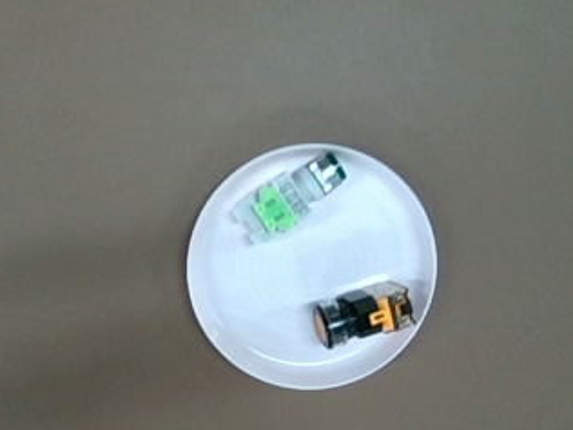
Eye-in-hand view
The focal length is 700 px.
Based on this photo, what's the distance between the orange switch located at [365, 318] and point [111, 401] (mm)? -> 210 mm
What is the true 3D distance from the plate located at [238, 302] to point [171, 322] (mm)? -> 55 mm
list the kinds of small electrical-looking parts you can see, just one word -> switches
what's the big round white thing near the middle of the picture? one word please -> plate
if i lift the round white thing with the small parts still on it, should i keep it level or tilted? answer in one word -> level
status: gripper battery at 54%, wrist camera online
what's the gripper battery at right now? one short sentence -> the gripper battery is at 54%.
